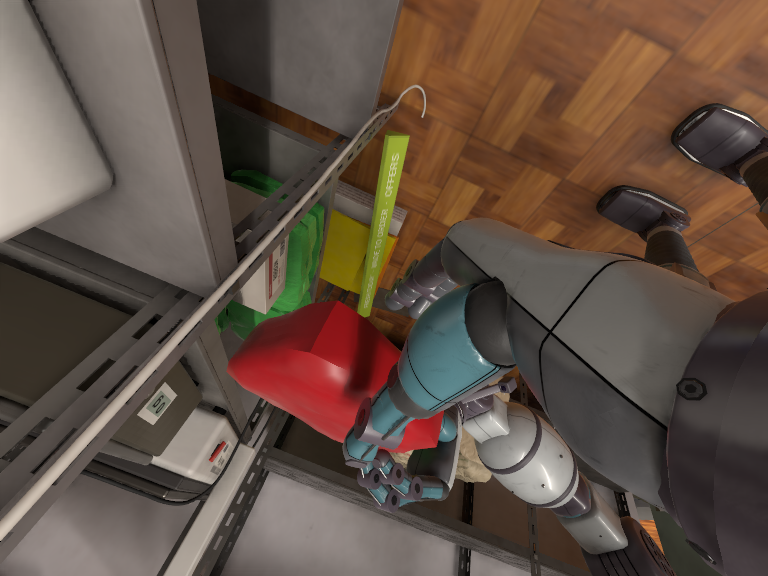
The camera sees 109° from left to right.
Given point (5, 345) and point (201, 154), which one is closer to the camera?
point (201, 154)

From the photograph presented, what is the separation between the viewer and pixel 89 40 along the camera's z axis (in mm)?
126

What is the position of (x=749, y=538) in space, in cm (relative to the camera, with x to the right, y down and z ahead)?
(5.1, 3.5, 3.9)

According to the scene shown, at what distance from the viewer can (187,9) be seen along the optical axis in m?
0.130

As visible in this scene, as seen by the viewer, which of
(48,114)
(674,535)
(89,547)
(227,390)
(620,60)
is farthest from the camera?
(674,535)

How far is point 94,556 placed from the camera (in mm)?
970

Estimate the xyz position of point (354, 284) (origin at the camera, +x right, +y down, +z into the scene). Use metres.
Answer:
(-0.129, -0.015, 1.202)

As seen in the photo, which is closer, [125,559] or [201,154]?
[201,154]

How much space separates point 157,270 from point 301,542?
4.602 feet

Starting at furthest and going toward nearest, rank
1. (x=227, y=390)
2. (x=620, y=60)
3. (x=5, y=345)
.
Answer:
(x=620, y=60) > (x=227, y=390) > (x=5, y=345)

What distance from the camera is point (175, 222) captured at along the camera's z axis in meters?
0.204

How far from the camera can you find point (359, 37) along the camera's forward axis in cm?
45.6

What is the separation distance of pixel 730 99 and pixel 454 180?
1.946 ft

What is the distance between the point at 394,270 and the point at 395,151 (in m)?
0.572

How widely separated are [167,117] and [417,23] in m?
0.744

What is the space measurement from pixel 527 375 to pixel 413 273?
12.4cm

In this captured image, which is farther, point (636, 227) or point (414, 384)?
point (636, 227)

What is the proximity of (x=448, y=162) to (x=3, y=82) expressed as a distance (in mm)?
852

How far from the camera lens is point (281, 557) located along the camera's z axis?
1.105 m

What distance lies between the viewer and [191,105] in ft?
0.501

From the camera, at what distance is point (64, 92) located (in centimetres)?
14.2

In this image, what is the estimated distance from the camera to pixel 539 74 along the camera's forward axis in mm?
641

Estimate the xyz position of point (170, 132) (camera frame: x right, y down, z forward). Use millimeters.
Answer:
(-116, -85, 149)
